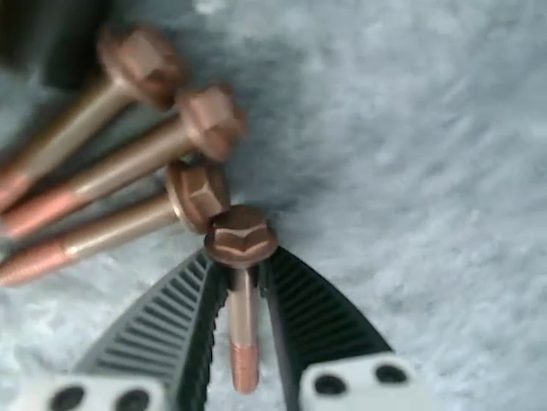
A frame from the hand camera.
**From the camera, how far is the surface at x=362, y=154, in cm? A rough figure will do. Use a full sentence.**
In this image, the depth of the surface at x=362, y=154 is roughly 11cm.

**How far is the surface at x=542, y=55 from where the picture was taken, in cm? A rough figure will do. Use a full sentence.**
Relative to the camera, the surface at x=542, y=55 sits at a depth of 10cm.

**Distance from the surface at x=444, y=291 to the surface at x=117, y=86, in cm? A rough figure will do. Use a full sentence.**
The distance of the surface at x=117, y=86 from the surface at x=444, y=291 is about 12cm.

